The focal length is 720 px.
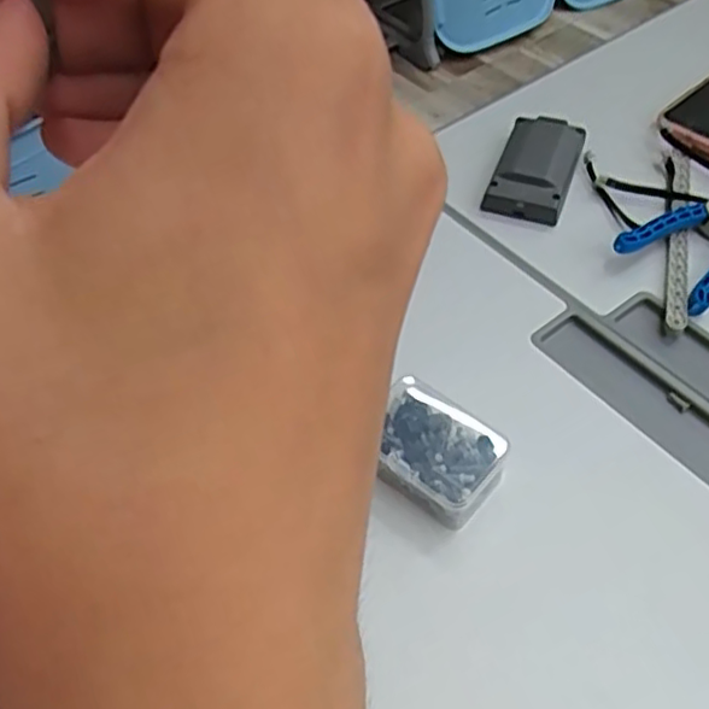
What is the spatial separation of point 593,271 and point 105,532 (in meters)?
0.451

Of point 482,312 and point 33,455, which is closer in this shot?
point 33,455

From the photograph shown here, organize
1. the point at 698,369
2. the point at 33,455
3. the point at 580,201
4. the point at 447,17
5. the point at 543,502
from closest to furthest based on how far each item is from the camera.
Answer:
the point at 33,455 → the point at 543,502 → the point at 698,369 → the point at 580,201 → the point at 447,17

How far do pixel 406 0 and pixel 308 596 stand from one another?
1993 millimetres

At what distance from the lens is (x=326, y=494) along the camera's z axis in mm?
96

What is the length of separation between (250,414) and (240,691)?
0.034 meters

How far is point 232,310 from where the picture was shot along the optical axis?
0.280ft

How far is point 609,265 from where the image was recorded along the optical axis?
485 millimetres

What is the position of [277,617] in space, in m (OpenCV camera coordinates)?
(-0.010, 0.033, 0.091)

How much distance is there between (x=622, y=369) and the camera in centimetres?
43.6

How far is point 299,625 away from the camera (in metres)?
0.094

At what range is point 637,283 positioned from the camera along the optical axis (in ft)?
1.559

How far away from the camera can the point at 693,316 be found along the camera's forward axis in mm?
452

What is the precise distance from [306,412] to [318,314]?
0.013 m

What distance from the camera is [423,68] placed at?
5.497ft

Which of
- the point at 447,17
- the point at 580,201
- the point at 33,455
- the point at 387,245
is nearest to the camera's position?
the point at 33,455

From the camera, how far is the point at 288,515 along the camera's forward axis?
91mm

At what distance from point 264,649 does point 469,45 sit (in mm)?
1815

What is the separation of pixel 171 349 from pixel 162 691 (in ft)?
0.133

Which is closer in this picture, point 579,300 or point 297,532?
point 297,532

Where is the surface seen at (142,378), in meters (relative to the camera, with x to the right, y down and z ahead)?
(-0.025, 0.003, 0.083)

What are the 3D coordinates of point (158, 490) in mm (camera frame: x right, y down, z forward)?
(-23, 16, 83)

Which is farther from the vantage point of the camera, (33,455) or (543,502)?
(543,502)
